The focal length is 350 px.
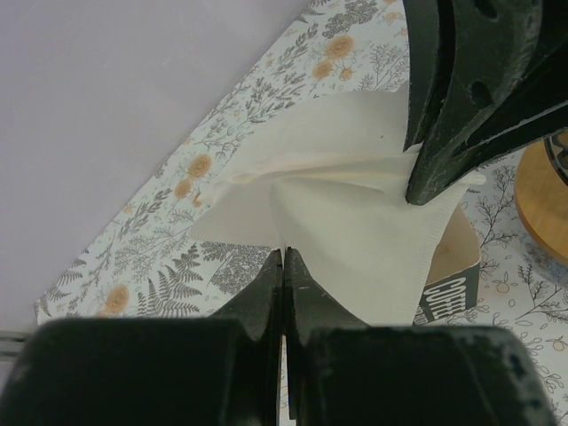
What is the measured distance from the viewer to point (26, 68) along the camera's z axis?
37.7cm

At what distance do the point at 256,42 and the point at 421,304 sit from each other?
1.527 feet

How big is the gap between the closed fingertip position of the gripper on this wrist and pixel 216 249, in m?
0.300

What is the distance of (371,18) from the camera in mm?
484

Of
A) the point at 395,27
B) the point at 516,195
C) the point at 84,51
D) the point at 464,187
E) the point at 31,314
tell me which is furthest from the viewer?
the point at 31,314

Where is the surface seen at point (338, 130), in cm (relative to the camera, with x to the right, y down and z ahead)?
(2.3, -3.9, 16.4)

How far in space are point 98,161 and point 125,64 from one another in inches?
5.45

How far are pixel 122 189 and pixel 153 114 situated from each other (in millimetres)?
125

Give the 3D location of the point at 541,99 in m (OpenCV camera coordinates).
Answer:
(0.084, -0.038, 0.114)

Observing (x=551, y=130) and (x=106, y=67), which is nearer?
(x=551, y=130)

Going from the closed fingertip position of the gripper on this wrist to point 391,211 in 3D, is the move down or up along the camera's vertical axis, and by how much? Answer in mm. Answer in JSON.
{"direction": "up", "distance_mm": 21}

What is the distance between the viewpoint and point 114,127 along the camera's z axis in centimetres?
47.1

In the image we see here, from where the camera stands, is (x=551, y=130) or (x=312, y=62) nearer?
(x=551, y=130)

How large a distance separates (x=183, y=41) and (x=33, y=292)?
17.08 inches

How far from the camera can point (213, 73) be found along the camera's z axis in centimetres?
51.9

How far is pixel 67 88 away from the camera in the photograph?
1.347 ft

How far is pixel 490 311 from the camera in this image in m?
0.292

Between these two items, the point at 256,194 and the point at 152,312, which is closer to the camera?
the point at 256,194

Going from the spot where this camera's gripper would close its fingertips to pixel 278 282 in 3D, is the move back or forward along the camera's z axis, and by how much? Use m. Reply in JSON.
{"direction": "back", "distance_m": 0.044}

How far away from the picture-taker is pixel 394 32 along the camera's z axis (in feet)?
1.498

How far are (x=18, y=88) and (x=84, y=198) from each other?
0.164 m

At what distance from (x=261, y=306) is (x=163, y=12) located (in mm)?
469

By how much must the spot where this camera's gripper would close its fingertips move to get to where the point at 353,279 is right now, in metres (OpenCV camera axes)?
(0.033, 0.012, 0.018)

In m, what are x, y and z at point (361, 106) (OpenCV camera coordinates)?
(0.035, -0.052, 0.168)

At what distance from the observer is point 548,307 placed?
0.910ft

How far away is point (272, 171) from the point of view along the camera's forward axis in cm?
15.5

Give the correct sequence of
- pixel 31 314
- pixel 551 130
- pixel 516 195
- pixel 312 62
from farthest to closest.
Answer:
pixel 31 314, pixel 312 62, pixel 516 195, pixel 551 130
